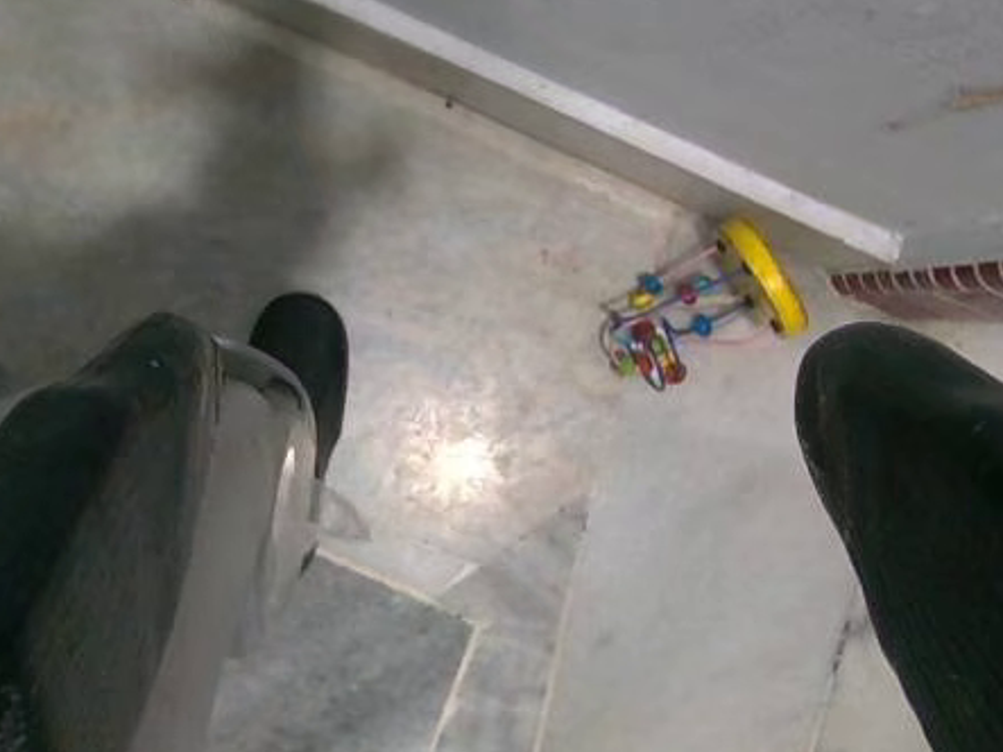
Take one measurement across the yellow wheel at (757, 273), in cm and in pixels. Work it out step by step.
Real size ≈ 8.2 cm
Endpoints: (727, 223), (794, 334)
Size in pixels = √((794 − 727)² + (334 − 223)²) = 130 px
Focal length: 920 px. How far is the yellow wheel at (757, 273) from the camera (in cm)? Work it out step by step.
Distance = focal length × real size ÷ size in pixels = 920 × 8.2 ÷ 130 = 58.0 cm
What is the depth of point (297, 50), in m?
0.641
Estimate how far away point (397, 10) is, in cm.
52.9
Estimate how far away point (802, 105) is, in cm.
42.1
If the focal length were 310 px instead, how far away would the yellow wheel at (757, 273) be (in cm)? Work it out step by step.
Distance = focal length × real size ÷ size in pixels = 310 × 8.2 ÷ 130 = 19.6 cm
